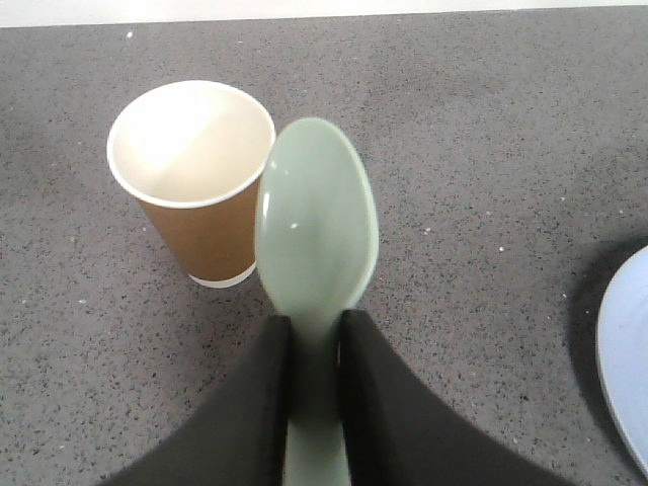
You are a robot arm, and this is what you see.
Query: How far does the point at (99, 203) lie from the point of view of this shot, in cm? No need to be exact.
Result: 40 cm
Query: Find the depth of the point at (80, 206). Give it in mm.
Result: 399 mm
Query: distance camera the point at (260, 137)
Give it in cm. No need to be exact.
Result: 28 cm
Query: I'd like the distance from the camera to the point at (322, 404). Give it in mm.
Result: 113 mm
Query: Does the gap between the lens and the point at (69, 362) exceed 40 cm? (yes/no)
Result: No
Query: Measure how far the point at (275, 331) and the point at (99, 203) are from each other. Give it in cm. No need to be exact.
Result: 34 cm
